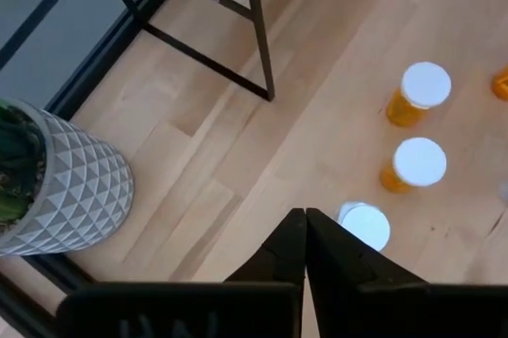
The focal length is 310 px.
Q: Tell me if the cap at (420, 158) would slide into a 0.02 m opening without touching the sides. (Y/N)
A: N
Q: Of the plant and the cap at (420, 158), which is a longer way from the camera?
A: The cap
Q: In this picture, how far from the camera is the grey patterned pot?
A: 0.262 m
